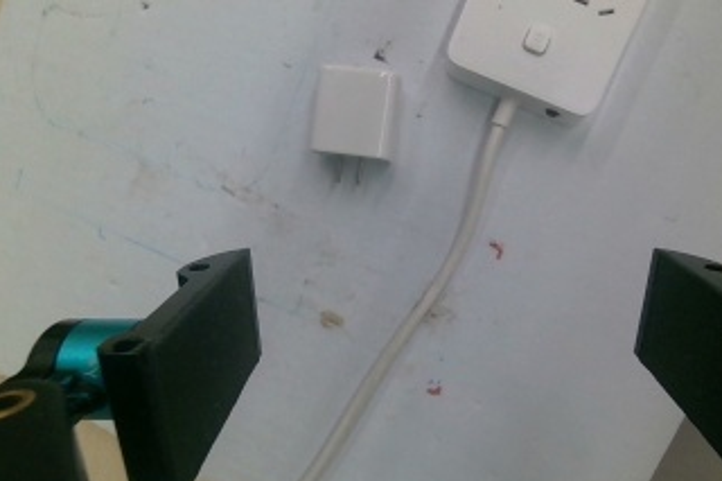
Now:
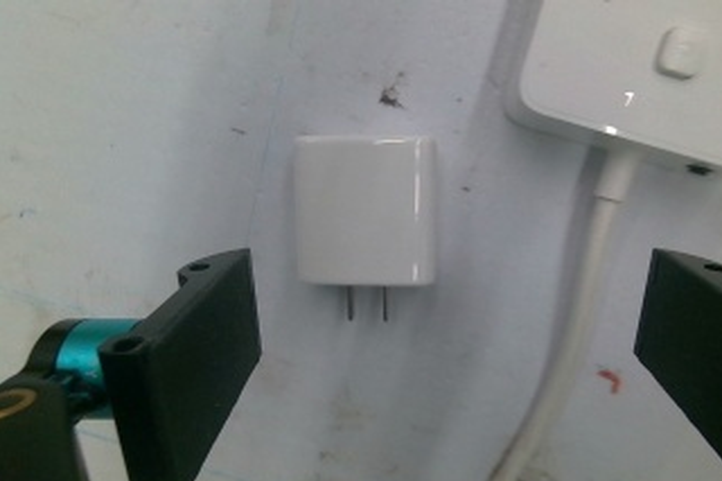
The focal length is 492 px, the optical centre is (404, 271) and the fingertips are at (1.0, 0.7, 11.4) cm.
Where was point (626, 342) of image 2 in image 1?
[508, 225]
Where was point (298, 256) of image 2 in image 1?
[312, 134]
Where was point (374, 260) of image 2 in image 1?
[356, 140]
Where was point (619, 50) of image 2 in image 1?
[505, 35]
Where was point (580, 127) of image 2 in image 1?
[482, 77]
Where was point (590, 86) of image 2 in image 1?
[487, 54]
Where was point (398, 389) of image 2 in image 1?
[361, 239]
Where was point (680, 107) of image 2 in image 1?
[536, 71]
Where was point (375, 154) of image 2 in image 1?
[364, 80]
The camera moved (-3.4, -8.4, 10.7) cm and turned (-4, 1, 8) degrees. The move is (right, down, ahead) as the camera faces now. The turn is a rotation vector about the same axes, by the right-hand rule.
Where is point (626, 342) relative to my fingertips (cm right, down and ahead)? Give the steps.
In image 1: (508, 225)
Lens distortion: small
With the camera's turn undone = (508, 225) rotated by (4, -1, -8) degrees = (490, 177)
Shift in y = 177 - 342 = -165 px
Pixels from centre = 177 - 271 = -94 px
Depth = (focal length * move down - pixels from centre * move ahead) / shift = (492 * (-8.4) - (-94) * 10.7) / (-165) = (-4132.8 - (-1005.8)) / (-165) = -3127 / (-165) = 19.0 cm
Right of the camera = (x - centre x) * depth / focal length = (626 - 404) * 19.0 / 492 = 8.6 cm
Down from the camera = (y - centre y) * depth / focal length = (342 - 271) * 19.0 / 492 = 2.7 cm
Offset = (right, down, depth) - fingertips = (8.6, 2.7, 19.0) - (1.0, 0.7, 11.4) = (7.6, 2.0, 7.6) cm
Between the fingers? no
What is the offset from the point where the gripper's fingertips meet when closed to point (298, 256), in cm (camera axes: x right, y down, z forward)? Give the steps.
In image 1: (312, 134)
Lens distortion: small
With the camera's turn undone = (312, 134) rotated by (4, -1, -8) degrees = (280, 111)
Shift in y = 111 - 256 = -145 px
Pixels from centre = 111 - 271 = -160 px
Depth = (focal length * move down - pixels from centre * move ahead) / shift = (492 * (-8.4) - (-160) * 10.7) / (-145) = (-4132.8 - (-1712)) / (-145) = -2420.8 / (-145) = 16.7 cm
Right of the camera = (x - centre x) * depth / focal length = (298 - 404) * 16.7 / 492 = -3.6 cm
Down from the camera = (y - centre y) * depth / focal length = (256 - 271) * 16.7 / 492 = -0.5 cm
Offset = (right, down, depth) - fingertips = (-3.6, -0.5, 16.7) - (1.0, 0.7, 11.4) = (-4.6, -1.2, 5.3) cm
Between the fingers? no
